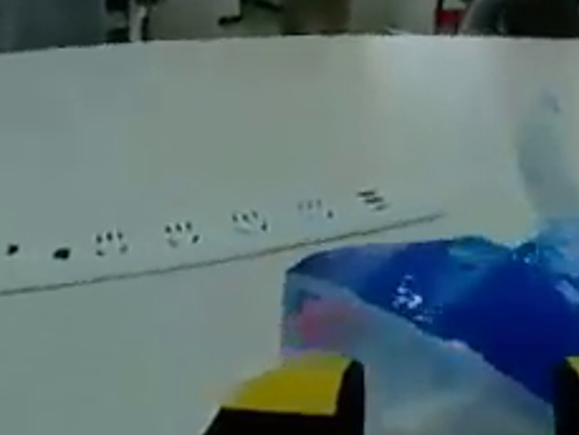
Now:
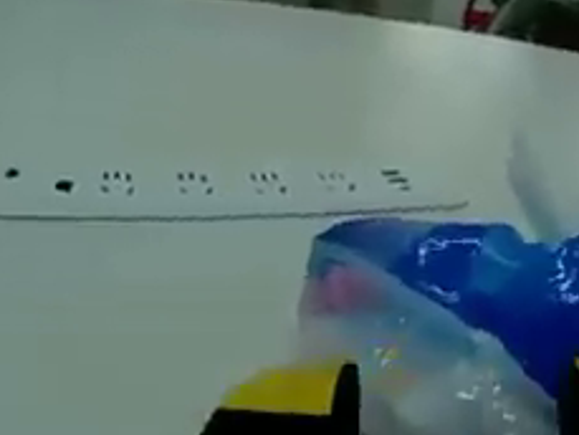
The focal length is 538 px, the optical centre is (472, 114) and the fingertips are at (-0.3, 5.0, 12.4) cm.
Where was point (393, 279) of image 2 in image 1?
[365, 304]
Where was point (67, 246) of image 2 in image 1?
[69, 310]
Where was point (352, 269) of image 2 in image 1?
[326, 299]
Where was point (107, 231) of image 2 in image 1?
[100, 292]
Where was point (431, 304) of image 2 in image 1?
[405, 324]
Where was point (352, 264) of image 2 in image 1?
[325, 294]
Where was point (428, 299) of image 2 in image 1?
[402, 319]
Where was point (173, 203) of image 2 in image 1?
[162, 256]
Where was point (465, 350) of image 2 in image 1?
[444, 365]
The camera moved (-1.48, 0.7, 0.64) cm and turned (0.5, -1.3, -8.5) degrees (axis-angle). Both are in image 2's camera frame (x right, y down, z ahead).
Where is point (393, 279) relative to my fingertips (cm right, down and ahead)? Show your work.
Same point in image 1: (365, 304)
Lens distortion: too large to triangulate
Depth ≈ 13.9 cm
Right of the camera ≈ -2.1 cm
Down from the camera ≈ 4.5 cm
From the fingertips = (right, down, depth) - fingertips = (-2.1, 4.5, 13.9) - (-0.3, 5.0, 12.4) = (-1.8, -0.5, 1.5) cm
Between the fingers? maybe
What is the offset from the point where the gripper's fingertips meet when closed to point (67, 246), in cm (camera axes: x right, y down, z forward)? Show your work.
Same point in image 1: (69, 310)
Lens distortion: too large to triangulate
Depth ≈ 17.9 cm
Right of the camera ≈ -17.6 cm
Down from the camera ≈ 5.8 cm
From the fingertips = (right, down, depth) - fingertips = (-17.6, 5.8, 17.9) - (-0.3, 5.0, 12.4) = (-17.3, 0.8, 5.5) cm
Between the fingers? no
